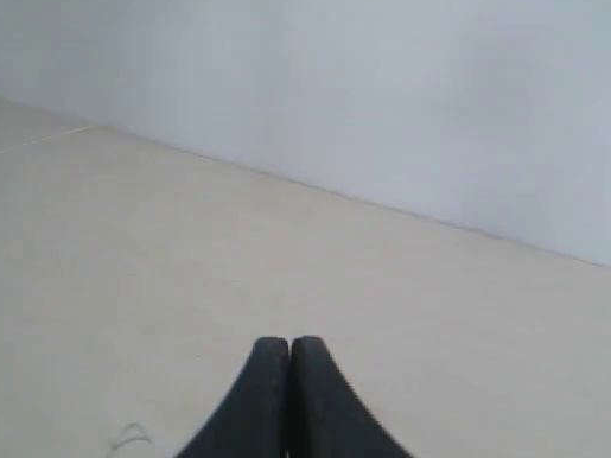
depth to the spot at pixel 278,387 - 9.5 cm
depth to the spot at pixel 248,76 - 85.9 cm
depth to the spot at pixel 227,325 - 54.4 cm
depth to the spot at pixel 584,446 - 42.9 cm
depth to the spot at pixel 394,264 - 65.1 cm
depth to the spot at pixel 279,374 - 9.9 cm
